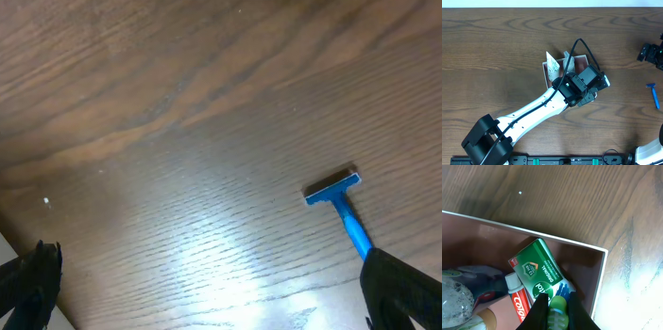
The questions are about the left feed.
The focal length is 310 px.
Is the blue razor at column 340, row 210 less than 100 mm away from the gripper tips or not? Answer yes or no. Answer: No
